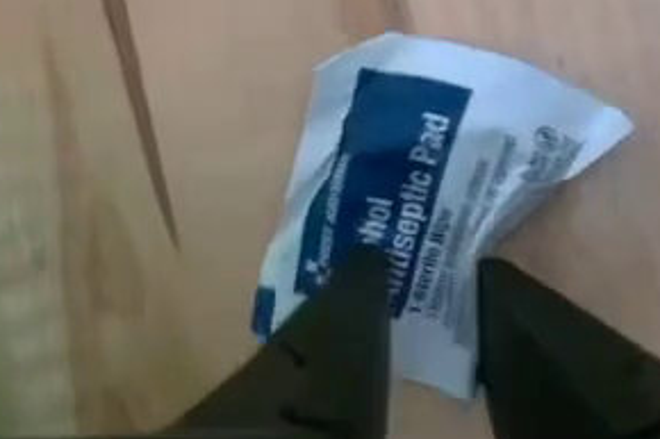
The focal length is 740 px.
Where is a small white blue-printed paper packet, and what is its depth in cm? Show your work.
Pixel: (449, 133)
Edge pixels: (393, 355), (488, 54)
Size in the image = √((488 − 393)² + (355 − 54)²) = 316 px
Actual size ≈ 3.9 cm
Depth = focal length × actual size ÷ size in the image = 740 × 3.9 ÷ 316 = 9.1 cm
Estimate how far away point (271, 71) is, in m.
0.096
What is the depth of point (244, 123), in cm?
9.7
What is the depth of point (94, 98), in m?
0.103
